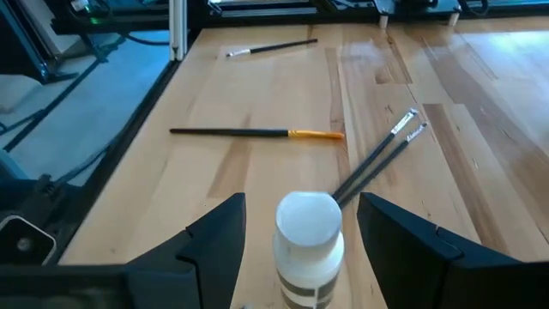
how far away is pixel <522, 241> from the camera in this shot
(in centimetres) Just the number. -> 19.7
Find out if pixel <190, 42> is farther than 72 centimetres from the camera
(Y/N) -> N.
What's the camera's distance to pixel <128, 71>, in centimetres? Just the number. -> 207.1
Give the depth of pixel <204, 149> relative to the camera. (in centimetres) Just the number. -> 28.2
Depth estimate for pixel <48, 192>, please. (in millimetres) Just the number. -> 217
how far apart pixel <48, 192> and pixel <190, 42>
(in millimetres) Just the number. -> 322
